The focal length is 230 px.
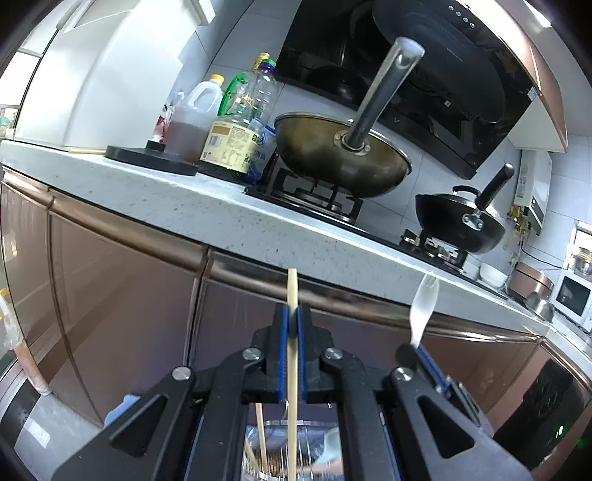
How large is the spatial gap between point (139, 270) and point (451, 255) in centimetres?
71.1

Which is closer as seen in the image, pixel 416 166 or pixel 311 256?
pixel 311 256

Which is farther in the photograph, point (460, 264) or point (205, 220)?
point (460, 264)

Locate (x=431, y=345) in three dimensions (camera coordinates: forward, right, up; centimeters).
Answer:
(27.6, 20.9, -14.5)

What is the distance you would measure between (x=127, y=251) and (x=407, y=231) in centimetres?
44.7

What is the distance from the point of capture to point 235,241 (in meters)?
0.196

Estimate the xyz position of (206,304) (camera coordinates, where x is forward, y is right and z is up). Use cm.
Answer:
(22.1, -9.1, -5.8)

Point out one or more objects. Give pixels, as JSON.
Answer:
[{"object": "gas hob", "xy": [315, 202]}, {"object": "chopstick", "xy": [292, 370]}]

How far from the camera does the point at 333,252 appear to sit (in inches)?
8.11

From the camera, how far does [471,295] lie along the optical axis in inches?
9.62

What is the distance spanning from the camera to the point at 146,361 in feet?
0.792

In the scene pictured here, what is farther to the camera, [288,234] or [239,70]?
[239,70]

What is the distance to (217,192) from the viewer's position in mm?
198

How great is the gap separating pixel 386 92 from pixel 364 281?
21.4cm

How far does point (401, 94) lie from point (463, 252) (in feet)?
1.772

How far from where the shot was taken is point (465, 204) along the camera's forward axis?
0.429 metres

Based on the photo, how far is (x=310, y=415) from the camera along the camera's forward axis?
24.4 cm

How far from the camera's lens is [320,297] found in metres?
0.227
